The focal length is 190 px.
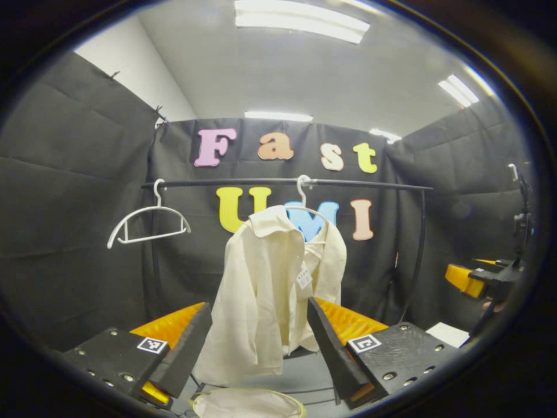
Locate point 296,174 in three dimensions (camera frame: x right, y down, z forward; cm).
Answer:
(12.9, -26.9, 125.0)

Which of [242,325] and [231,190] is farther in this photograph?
[231,190]

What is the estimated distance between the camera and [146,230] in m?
1.007

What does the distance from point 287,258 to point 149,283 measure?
1.115 metres

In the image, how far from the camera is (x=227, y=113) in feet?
8.698

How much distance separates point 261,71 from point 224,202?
2016mm

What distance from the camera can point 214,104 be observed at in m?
2.377

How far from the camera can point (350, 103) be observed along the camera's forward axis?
2207 millimetres

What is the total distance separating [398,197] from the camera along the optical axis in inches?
46.38

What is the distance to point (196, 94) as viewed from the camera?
80.58 inches

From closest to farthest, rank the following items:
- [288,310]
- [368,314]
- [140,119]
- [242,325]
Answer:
[242,325] → [288,310] → [140,119] → [368,314]

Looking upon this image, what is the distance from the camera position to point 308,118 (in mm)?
2672

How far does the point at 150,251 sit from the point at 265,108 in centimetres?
273.6

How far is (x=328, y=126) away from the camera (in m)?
1.337

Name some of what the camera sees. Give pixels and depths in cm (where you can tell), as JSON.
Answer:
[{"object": "rail", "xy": [292, 182], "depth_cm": 51.8}, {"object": "cream shirt", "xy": [266, 290], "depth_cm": 37.3}, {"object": "hamper", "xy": [249, 402]}, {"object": "bare hanger", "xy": [147, 223]}]

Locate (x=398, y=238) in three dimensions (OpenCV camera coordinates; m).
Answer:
(0.893, 0.236, 1.144)

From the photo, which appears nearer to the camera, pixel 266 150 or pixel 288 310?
pixel 288 310

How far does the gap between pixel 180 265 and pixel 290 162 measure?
1.085 m
